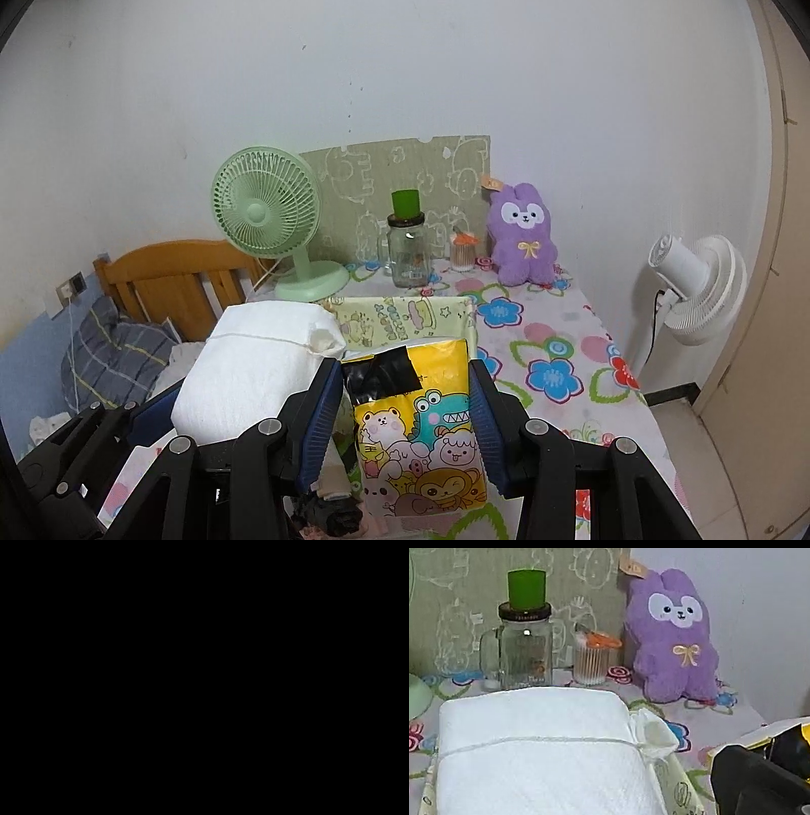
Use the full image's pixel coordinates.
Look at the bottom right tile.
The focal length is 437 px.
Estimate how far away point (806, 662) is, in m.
0.837
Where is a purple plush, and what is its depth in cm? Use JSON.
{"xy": [674, 639], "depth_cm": 62.7}
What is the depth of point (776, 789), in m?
0.099
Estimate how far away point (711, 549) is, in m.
0.696
